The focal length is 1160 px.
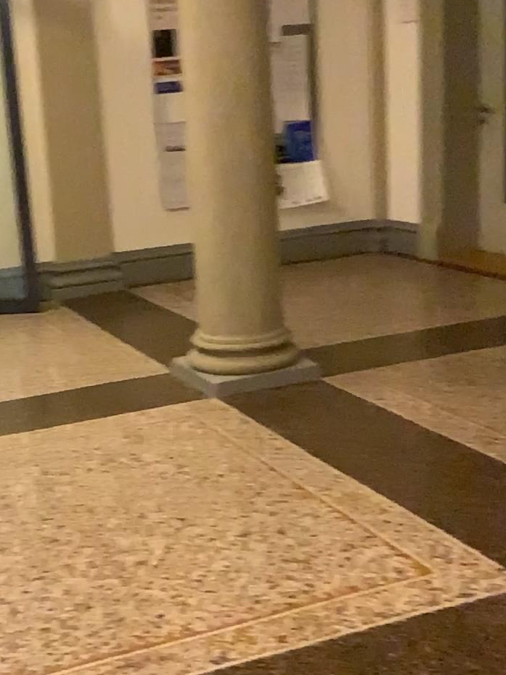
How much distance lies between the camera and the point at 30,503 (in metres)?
3.95

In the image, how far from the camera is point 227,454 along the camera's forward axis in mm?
4337

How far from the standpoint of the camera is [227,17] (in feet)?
16.2

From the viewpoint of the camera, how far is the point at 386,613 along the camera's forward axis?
3085 mm

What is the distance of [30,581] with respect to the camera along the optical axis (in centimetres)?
337

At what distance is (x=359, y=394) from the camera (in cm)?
502

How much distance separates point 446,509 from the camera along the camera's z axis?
12.3ft

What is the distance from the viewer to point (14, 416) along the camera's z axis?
4.87 meters

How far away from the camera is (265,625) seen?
10.0ft
